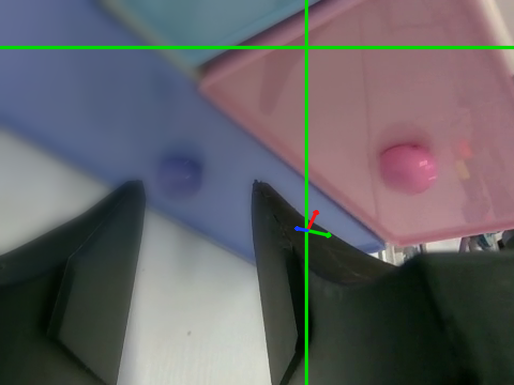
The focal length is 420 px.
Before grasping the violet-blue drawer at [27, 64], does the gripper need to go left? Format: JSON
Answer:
{"result": true}
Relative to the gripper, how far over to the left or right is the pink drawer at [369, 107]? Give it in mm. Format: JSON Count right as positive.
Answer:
{"right_mm": 57}
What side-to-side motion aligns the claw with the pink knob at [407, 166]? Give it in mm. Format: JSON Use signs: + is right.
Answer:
{"right_mm": 74}
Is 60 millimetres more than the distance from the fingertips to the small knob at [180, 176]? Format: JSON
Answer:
{"result": true}
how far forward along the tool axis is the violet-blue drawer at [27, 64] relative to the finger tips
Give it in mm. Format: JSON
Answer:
{"result_mm": 22}
